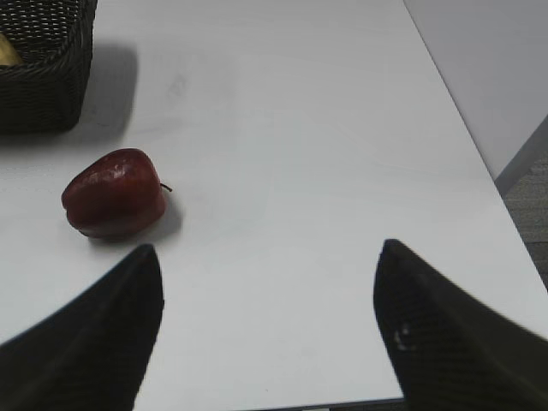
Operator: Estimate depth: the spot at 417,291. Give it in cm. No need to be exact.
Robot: 9
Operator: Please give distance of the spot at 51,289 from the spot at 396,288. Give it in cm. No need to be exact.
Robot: 32
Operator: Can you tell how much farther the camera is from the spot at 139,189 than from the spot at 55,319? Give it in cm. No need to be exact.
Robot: 25
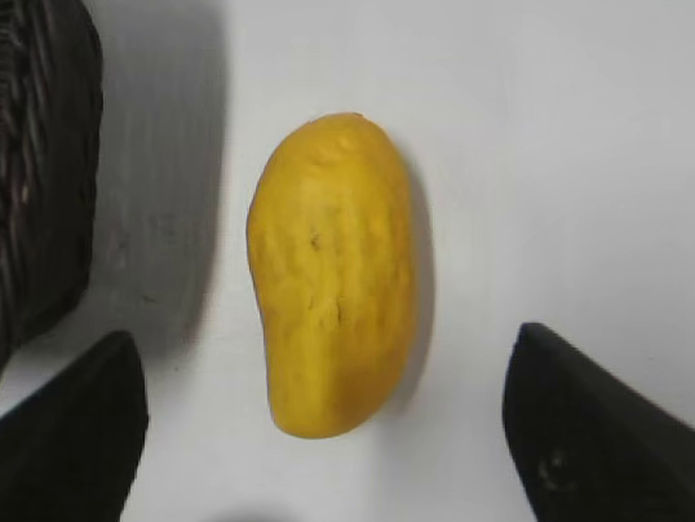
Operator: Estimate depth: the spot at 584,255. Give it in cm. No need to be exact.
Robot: 23
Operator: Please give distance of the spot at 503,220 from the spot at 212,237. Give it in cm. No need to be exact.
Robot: 11
